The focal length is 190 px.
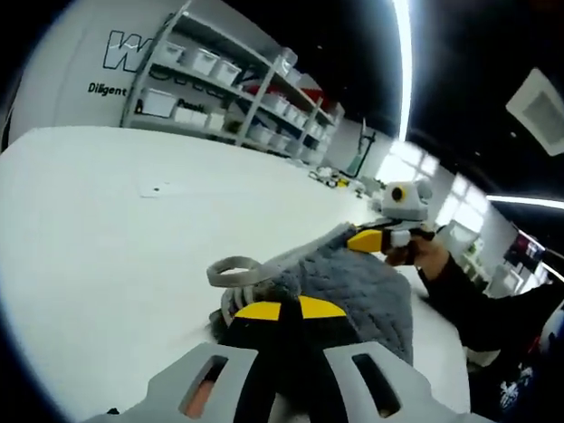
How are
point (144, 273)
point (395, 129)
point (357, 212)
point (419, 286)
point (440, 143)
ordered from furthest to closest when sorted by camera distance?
point (395, 129)
point (440, 143)
point (357, 212)
point (419, 286)
point (144, 273)

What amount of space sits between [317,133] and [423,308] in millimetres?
4221

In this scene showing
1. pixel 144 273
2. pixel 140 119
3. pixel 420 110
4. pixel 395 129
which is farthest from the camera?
pixel 395 129

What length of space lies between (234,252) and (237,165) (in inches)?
19.37

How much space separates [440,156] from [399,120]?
1751mm

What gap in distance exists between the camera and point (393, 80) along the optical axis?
2.568 m

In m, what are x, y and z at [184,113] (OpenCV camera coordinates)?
(-1.178, -1.170, 1.868)

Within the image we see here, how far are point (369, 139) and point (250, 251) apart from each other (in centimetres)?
227.2

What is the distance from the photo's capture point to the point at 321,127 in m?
4.381

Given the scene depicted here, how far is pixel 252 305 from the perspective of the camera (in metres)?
0.094

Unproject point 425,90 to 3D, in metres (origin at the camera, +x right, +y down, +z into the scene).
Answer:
(2.631, -2.271, 2.260)

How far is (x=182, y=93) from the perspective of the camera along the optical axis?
78.53 inches

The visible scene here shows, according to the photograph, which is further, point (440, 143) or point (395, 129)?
point (395, 129)

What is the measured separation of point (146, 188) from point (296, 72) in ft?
10.226

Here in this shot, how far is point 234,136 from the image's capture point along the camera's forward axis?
236.4 centimetres

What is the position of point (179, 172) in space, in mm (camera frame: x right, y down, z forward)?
(-224, -85, 372)

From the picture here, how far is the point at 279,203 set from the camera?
460mm

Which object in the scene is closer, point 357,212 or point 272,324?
point 272,324

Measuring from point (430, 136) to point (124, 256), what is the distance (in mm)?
5874

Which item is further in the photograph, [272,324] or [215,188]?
[215,188]

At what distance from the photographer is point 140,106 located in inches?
56.13

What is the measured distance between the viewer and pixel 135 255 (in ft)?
0.464

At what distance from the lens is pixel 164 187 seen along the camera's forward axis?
286mm
